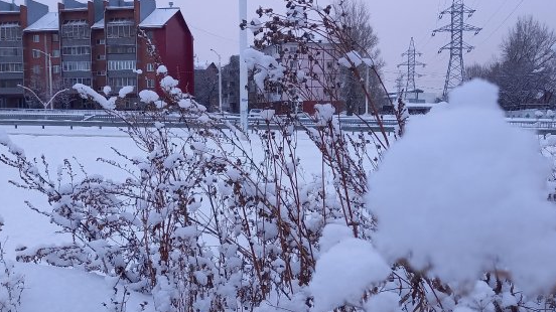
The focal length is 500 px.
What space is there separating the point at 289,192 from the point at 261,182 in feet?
1.10

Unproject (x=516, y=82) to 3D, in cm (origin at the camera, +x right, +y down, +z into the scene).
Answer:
(1041, -323, 2180)

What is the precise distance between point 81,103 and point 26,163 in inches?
1665

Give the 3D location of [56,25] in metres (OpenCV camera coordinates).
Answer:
(-20.62, -12.15, 46.85)

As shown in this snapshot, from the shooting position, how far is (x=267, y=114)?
8.85 feet

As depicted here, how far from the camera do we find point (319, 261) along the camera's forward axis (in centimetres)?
90

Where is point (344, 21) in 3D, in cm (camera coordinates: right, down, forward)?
(37, -74, 275)

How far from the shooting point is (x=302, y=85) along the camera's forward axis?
2.91m

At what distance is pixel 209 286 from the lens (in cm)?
279

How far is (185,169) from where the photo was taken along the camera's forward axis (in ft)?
11.9

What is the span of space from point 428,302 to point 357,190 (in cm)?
82

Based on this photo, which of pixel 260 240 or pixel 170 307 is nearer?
pixel 170 307

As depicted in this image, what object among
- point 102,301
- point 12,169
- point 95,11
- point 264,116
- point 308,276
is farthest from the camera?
point 95,11

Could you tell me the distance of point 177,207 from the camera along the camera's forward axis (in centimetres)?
287

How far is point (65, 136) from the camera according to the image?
16.4 metres

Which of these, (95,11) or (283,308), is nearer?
(283,308)

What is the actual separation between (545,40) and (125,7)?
111 feet

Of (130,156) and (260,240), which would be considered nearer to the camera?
(260,240)

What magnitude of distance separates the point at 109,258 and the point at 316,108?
2.05 metres

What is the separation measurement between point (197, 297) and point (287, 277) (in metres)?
0.75

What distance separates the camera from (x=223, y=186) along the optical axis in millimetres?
2993

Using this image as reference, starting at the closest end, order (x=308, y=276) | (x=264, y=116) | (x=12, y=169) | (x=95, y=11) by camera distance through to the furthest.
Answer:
(x=308, y=276) → (x=264, y=116) → (x=12, y=169) → (x=95, y=11)

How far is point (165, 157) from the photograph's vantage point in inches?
117
